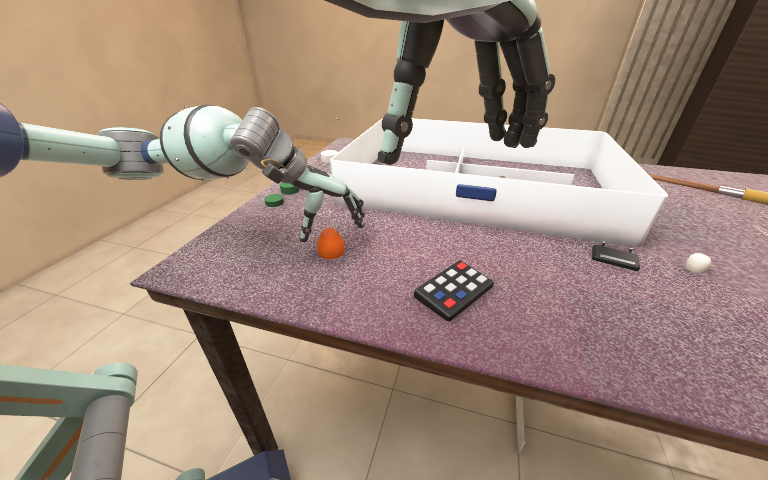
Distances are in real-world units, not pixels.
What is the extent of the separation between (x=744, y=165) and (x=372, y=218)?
109.45 inches

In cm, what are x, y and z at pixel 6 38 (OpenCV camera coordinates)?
(-182.3, -97.3, 155.2)

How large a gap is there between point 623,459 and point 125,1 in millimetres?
3389

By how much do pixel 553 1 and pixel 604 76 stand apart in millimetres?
659

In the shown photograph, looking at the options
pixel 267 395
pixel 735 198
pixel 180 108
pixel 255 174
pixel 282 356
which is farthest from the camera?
pixel 255 174

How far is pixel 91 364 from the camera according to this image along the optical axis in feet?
4.329

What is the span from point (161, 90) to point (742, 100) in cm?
381.3

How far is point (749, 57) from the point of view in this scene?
1847 millimetres

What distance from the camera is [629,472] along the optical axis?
997 millimetres

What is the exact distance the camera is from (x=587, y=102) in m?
2.515

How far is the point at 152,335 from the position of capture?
144.3 cm

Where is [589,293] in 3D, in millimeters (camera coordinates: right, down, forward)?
(363, 94, 568)

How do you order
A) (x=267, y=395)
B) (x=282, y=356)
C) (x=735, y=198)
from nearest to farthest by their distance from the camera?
(x=735, y=198), (x=267, y=395), (x=282, y=356)

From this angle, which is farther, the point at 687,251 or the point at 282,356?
the point at 282,356

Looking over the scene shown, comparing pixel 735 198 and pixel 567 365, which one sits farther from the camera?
pixel 735 198

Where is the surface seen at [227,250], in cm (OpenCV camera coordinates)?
(-33.0, 2.2, 67.9)

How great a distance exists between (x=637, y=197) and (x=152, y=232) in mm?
2568

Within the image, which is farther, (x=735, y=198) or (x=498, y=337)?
(x=735, y=198)

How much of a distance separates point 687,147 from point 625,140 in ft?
1.185

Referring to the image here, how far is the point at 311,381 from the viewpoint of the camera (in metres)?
1.255

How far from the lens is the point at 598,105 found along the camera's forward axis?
250.5cm

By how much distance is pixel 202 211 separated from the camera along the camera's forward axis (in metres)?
2.412

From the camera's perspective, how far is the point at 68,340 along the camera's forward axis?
1.421 m
